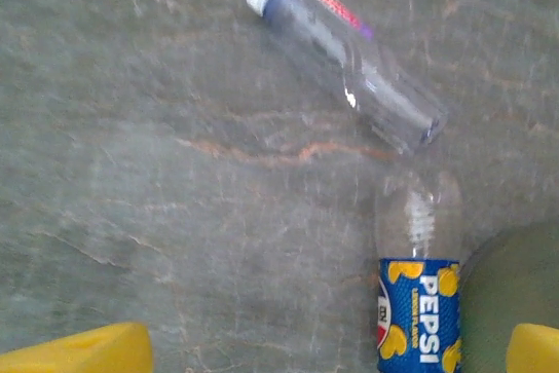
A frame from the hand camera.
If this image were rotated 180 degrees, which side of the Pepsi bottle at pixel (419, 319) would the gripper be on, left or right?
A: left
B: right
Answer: B
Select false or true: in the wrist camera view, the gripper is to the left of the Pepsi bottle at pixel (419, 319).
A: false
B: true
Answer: B
